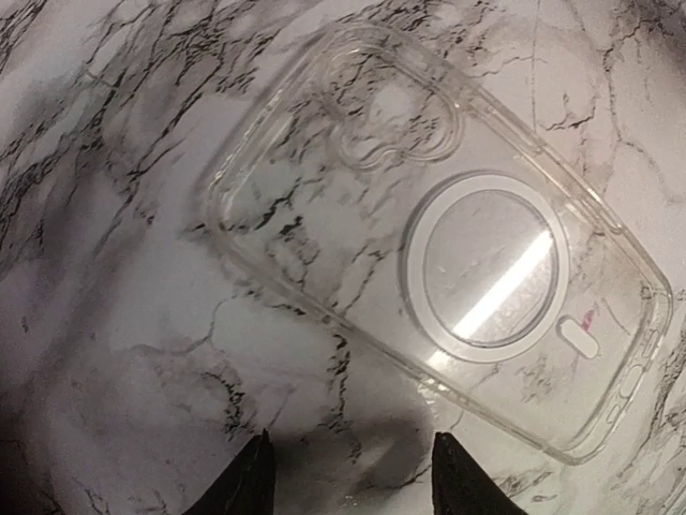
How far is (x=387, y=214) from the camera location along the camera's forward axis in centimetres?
9.7

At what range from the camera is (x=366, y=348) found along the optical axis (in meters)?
0.098

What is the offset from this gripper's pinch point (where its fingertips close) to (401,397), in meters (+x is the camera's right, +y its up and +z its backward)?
(0.014, 0.015, -0.006)

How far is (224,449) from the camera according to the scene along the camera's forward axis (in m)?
0.095

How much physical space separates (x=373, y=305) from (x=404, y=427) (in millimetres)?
38

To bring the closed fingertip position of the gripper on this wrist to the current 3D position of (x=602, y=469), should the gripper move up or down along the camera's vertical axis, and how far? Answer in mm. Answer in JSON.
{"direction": "down", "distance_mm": 31}

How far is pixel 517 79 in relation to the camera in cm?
10.0

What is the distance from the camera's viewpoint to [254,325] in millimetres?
95

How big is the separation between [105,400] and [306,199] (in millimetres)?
89

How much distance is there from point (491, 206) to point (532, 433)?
3.05 inches

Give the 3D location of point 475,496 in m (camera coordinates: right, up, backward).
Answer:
(0.026, -0.047, -0.060)

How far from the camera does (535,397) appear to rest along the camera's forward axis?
0.338ft

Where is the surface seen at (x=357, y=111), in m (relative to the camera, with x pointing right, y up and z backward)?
(0.002, 0.043, -0.096)

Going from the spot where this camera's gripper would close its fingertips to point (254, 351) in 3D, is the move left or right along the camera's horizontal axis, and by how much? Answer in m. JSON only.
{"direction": "left", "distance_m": 0.027}

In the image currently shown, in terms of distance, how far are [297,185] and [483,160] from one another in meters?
0.055

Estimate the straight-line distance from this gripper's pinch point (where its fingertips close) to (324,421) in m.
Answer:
0.013

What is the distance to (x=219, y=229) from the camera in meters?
0.093

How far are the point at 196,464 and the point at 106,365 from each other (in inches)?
1.62

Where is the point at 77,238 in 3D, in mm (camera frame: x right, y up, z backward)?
(-83, 8, -89)

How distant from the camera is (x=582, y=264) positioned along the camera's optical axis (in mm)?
103

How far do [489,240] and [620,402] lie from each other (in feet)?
0.292

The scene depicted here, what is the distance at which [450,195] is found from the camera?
0.324 ft
